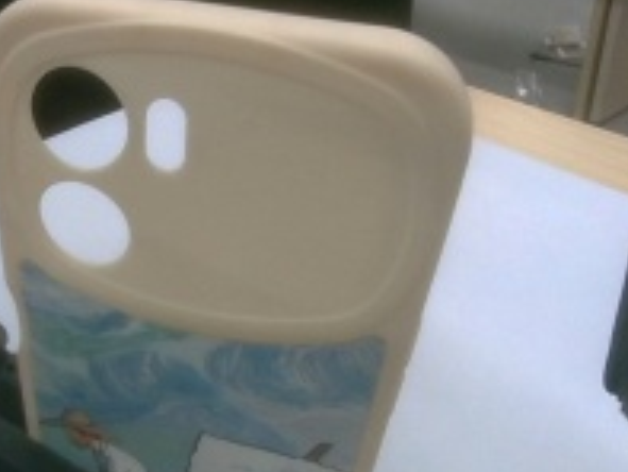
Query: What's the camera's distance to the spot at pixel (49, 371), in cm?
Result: 14.4 cm
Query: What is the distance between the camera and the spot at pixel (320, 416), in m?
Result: 0.137 m
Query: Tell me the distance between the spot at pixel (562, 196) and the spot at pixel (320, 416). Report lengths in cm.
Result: 32.1 cm
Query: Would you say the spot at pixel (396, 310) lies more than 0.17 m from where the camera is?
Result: no
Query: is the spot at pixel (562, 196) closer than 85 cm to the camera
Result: yes
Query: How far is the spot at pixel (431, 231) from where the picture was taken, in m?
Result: 0.110 m
